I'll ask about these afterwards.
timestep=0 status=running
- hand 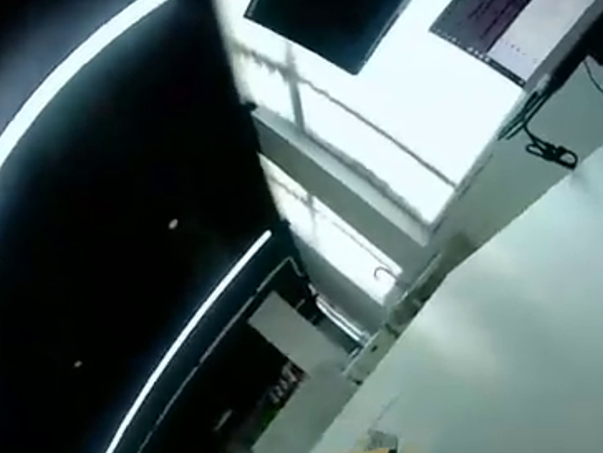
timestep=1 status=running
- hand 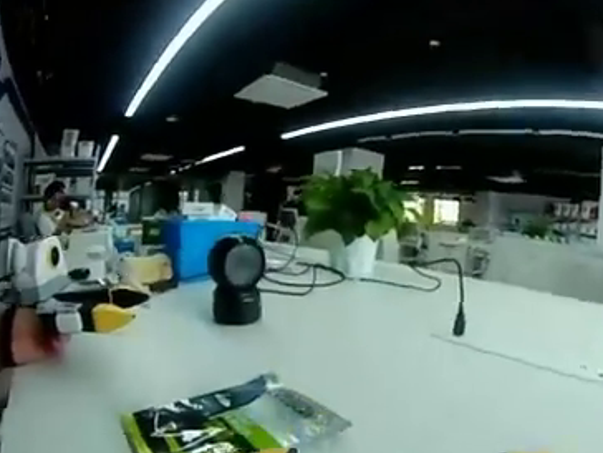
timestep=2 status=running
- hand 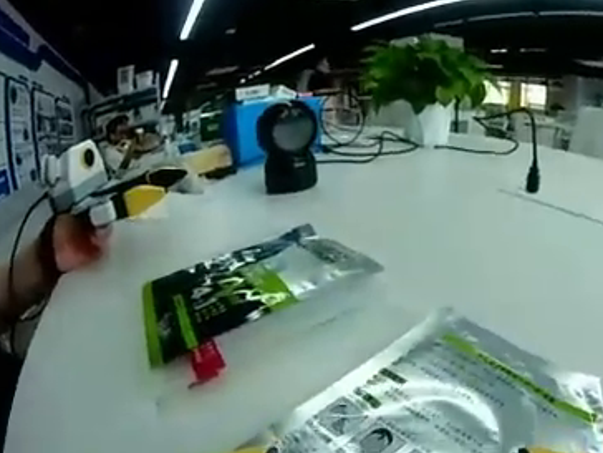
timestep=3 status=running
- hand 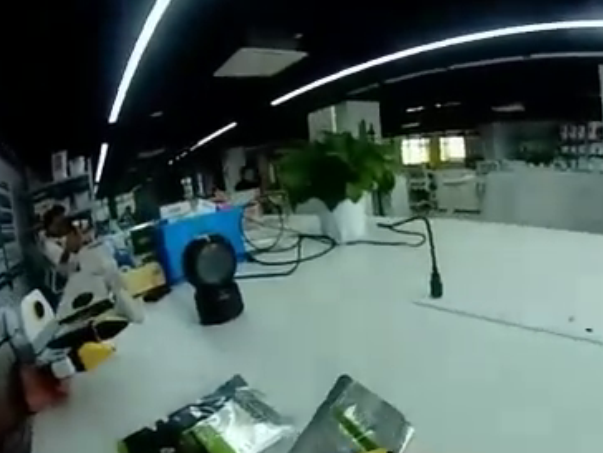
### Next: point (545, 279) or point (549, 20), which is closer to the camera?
Point (545, 279).

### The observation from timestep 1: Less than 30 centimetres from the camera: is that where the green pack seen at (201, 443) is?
Yes.

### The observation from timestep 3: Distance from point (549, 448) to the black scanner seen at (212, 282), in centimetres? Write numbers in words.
Fifty centimetres.

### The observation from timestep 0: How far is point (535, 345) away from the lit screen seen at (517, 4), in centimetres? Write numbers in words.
Sixty-six centimetres.

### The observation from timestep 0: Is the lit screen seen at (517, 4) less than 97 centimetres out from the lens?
Yes.

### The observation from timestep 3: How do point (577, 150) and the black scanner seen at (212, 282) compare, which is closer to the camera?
The black scanner seen at (212, 282).

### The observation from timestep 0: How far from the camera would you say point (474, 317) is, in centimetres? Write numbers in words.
Thirty-eight centimetres.

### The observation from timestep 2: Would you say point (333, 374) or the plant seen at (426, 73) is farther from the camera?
The plant seen at (426, 73).

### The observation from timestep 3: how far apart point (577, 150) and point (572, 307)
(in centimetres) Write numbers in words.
Five hundred fifty-two centimetres.

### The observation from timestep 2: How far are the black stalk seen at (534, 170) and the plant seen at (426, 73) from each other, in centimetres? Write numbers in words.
Fifty-two centimetres.

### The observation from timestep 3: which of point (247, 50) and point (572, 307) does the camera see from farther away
Point (247, 50).

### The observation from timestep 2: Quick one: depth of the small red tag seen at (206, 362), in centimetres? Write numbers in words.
Seventeen centimetres.

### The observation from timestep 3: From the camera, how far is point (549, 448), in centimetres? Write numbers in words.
Seventeen centimetres.

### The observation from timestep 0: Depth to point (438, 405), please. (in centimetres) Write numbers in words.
Twenty-eight centimetres.

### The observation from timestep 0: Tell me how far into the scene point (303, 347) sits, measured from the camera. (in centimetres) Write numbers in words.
Five hundred thirteen centimetres.

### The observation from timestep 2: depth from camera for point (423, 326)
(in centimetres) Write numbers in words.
Eighteen centimetres.

